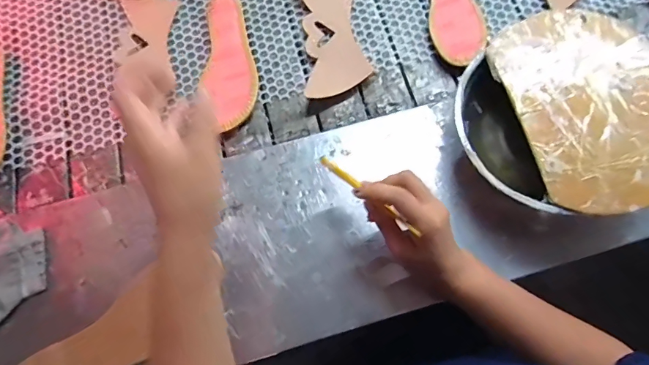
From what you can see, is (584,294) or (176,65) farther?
(584,294)

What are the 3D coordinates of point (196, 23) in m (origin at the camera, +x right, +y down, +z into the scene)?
(-0.186, -0.235, 0.626)

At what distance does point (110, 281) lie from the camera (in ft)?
1.574

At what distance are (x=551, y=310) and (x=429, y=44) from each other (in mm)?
379

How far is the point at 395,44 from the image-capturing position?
0.590m

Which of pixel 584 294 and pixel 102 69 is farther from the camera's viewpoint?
pixel 584 294

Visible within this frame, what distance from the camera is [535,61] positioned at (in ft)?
1.466

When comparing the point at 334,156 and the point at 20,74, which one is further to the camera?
the point at 20,74

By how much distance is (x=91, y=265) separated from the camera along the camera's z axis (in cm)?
48.6

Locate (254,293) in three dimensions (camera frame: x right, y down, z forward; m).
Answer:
(-0.075, 0.122, 0.457)

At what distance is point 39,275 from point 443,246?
0.441 m

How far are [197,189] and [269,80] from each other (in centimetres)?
31.3

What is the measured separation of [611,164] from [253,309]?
0.402 m

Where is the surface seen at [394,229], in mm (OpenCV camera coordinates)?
(67, 44, 382)

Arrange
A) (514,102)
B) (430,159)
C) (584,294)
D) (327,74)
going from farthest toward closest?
(584,294) > (327,74) > (430,159) > (514,102)

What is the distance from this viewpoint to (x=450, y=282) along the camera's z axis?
39.2cm

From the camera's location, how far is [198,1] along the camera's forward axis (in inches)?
25.23

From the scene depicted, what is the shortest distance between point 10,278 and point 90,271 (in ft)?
0.261

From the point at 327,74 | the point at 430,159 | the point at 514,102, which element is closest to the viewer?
the point at 514,102

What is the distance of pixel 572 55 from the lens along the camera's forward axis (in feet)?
1.471

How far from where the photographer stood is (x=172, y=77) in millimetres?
592

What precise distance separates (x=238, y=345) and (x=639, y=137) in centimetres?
47.0

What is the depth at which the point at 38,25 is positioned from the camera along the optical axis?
0.639 m
